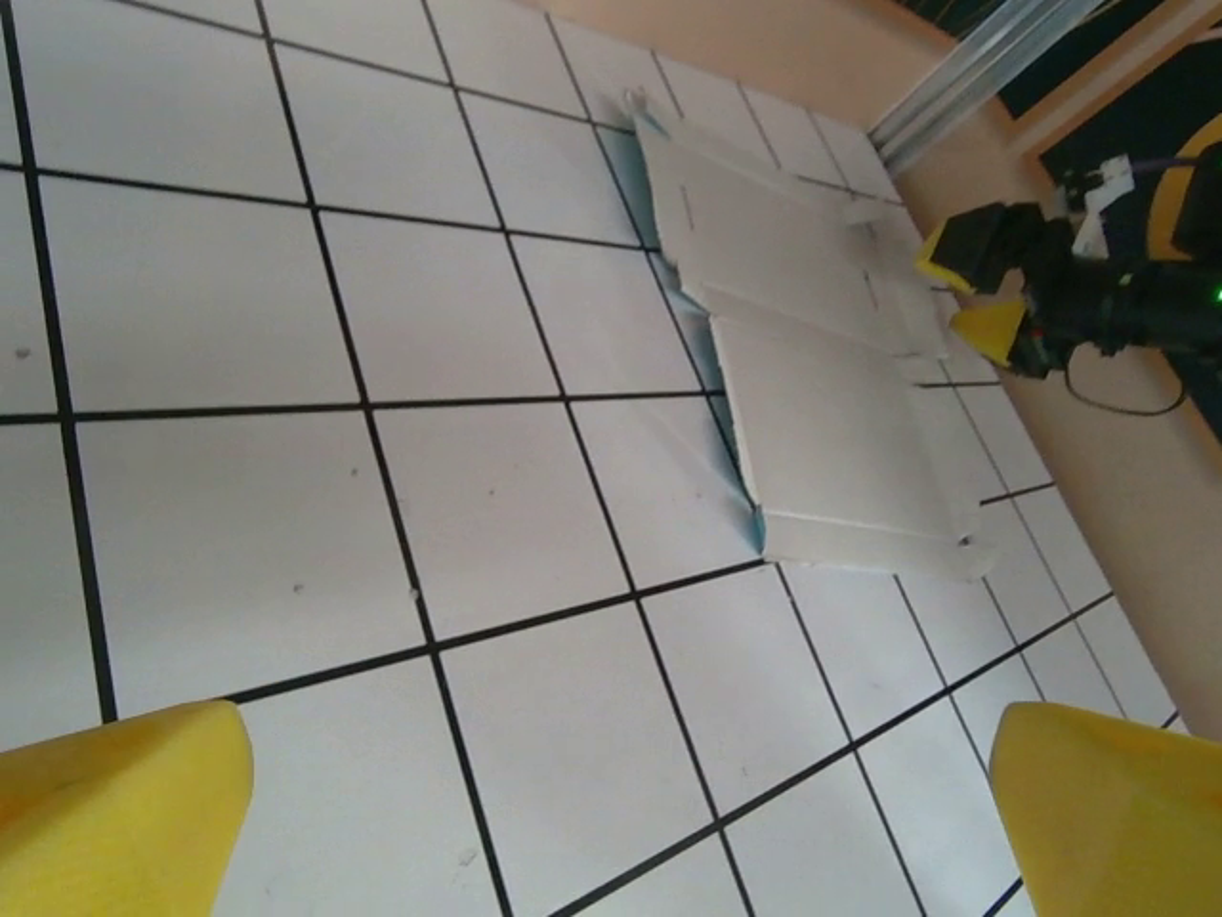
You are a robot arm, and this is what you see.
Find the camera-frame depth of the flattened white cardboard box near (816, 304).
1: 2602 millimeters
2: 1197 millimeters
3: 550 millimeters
3: 550 millimeters
